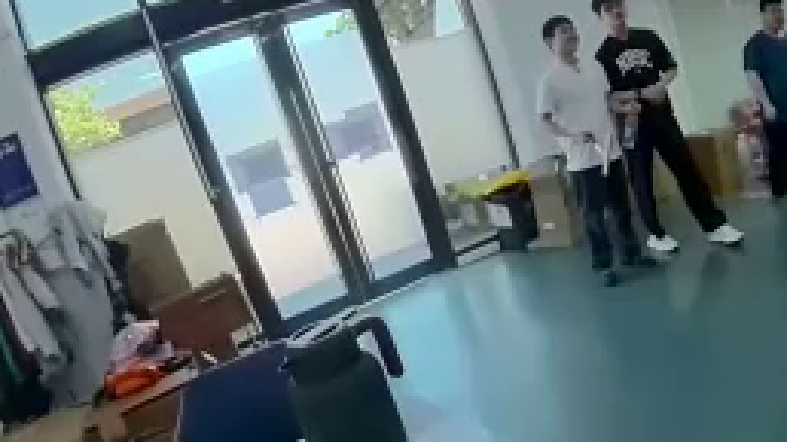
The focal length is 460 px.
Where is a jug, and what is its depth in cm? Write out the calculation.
Location: (346, 406)
Edges: (298, 418), (390, 398)
Apparent size = sqrt((390 - 298)^2 + (418 - 398)^2) = 94 px
Physical size: about 11.5 cm
Distance = focal length * physical size / apparent size = 460 * 11.5 / 94 = 56.3 cm
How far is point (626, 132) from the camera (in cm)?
247.0
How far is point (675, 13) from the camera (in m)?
3.543
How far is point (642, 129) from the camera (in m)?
2.525
